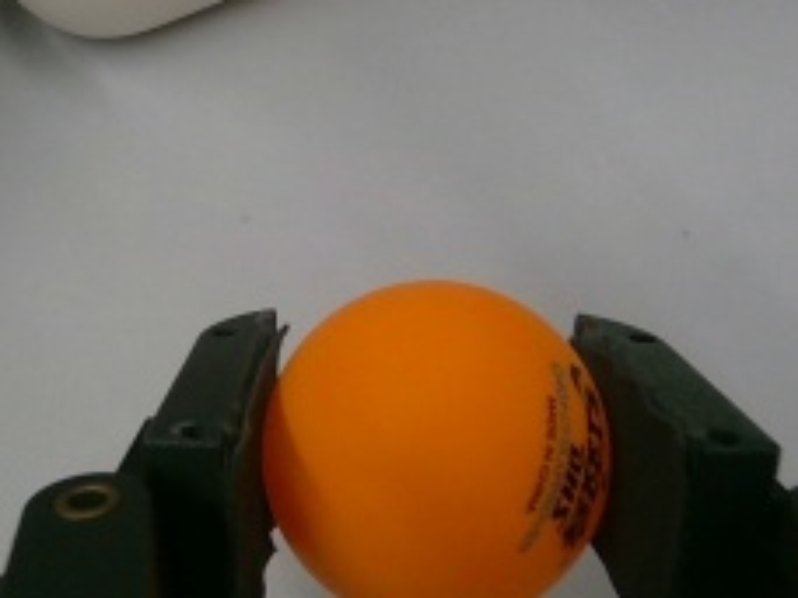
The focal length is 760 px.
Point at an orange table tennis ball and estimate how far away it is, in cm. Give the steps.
Pixel: (435, 431)
Opposite edges: (313, 330), (558, 575)
Apparent size = √((558 - 313)² + (575 - 330)²) = 346 px
True size ≈ 3.6 cm
Distance from the camera = focal length · true size / apparent size = 760 · 3.6 / 346 = 7.9 cm
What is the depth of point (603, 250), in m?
0.18
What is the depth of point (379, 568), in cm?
7.5
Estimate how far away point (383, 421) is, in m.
0.07
